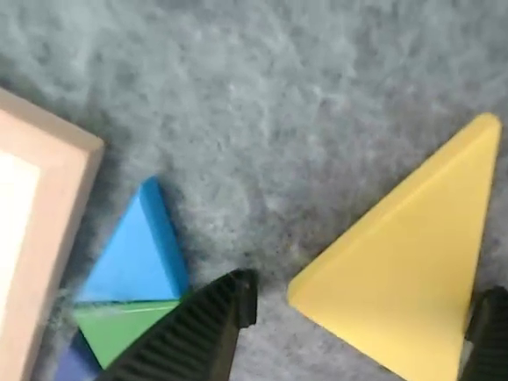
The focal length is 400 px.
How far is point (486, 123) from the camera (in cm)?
8.5
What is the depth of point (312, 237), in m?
0.11
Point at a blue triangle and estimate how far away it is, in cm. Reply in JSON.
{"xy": [139, 267], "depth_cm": 10.6}
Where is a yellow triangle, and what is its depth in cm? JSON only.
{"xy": [389, 287], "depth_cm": 10.3}
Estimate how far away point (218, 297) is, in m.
0.10
